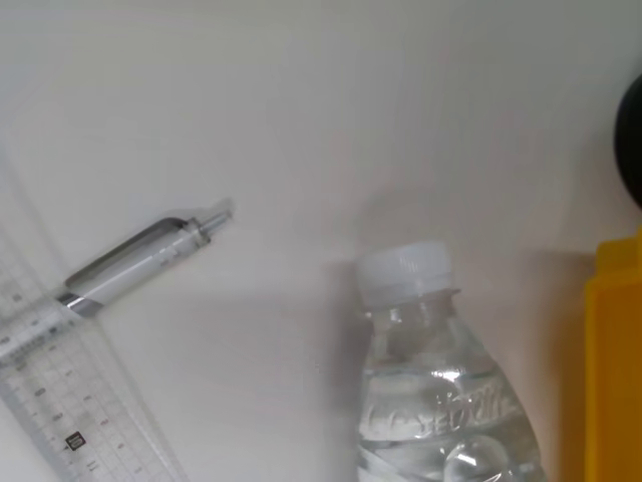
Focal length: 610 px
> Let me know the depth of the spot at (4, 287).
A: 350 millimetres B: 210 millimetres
B
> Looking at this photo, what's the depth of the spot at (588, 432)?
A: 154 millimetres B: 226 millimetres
B
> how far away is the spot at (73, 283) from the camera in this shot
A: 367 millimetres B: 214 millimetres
B
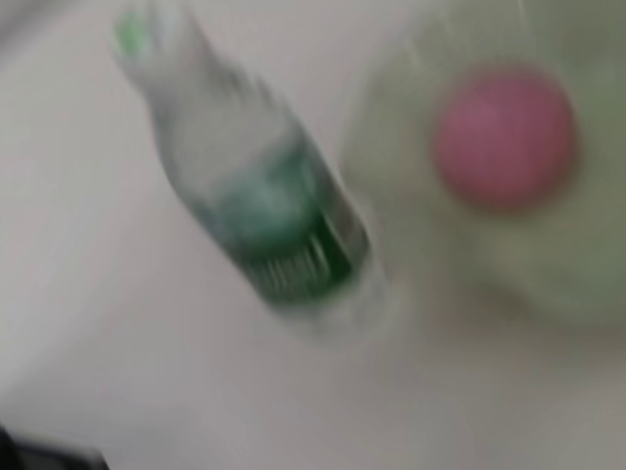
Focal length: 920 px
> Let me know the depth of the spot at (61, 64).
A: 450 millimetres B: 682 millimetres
B
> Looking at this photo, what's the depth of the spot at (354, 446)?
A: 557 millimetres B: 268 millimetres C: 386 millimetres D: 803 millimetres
C
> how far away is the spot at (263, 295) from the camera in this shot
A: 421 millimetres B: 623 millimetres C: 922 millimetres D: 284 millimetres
A
